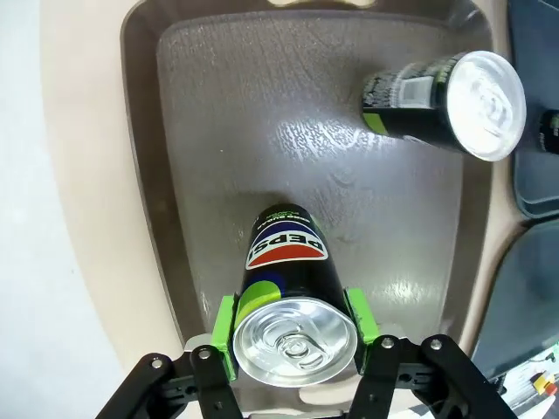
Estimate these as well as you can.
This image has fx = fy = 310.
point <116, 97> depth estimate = 0.198 m
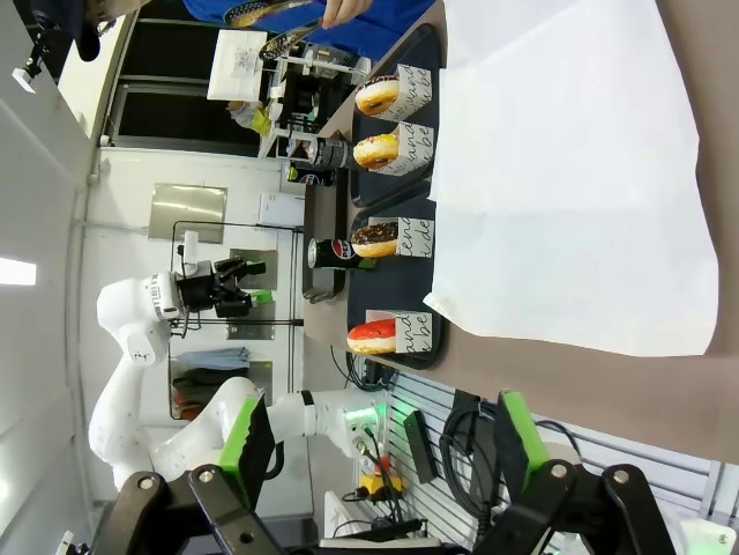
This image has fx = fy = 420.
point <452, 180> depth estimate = 0.450 m
